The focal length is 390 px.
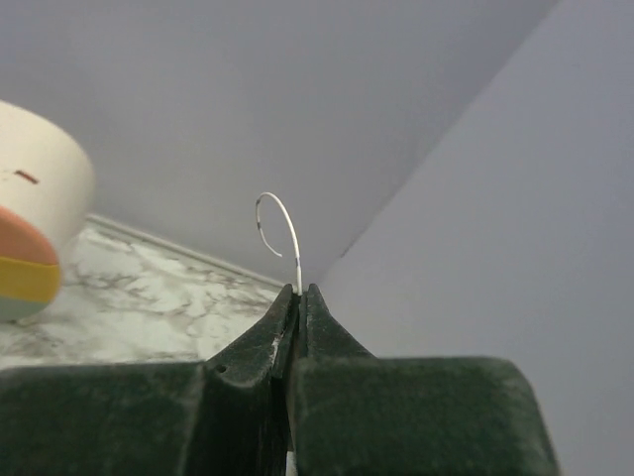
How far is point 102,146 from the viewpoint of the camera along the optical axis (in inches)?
24.71

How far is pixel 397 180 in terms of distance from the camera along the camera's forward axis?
2.196 feet

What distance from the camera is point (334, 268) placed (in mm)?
821

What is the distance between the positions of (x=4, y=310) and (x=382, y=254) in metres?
0.55

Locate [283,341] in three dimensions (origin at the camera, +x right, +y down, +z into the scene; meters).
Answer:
(-0.008, 0.023, 0.089)

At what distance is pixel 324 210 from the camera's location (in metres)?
0.72

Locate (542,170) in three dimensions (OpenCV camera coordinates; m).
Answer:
(0.243, -0.077, 0.421)

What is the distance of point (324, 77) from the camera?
1.787 feet

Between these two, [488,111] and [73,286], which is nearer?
[488,111]

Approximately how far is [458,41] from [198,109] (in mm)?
378

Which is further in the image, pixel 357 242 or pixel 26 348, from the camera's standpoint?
pixel 357 242

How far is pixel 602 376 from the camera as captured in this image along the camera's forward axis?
0.994ft

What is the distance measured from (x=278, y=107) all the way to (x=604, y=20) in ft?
1.32

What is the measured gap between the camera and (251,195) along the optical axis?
0.70m

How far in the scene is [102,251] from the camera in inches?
27.21

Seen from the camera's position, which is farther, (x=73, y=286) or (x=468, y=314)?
(x=73, y=286)

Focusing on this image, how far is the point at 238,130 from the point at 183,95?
0.299ft
